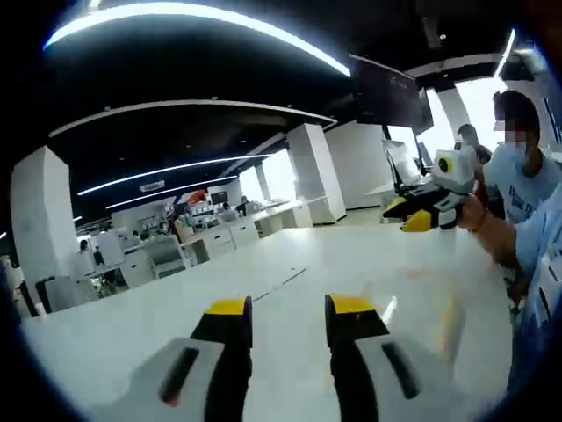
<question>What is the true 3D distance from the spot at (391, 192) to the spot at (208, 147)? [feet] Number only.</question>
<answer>13.2</answer>
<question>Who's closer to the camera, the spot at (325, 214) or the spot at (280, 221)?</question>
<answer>spot at (280, 221)</answer>
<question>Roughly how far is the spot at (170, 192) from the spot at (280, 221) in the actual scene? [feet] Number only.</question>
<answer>14.6</answer>
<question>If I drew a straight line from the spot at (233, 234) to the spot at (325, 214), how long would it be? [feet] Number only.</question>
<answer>8.7</answer>
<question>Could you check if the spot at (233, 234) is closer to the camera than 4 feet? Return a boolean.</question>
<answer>false</answer>
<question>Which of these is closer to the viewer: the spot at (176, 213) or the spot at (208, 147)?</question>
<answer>spot at (208, 147)</answer>
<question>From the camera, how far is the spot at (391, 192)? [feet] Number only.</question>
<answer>6.5</answer>
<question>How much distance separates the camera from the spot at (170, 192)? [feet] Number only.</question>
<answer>18.2</answer>
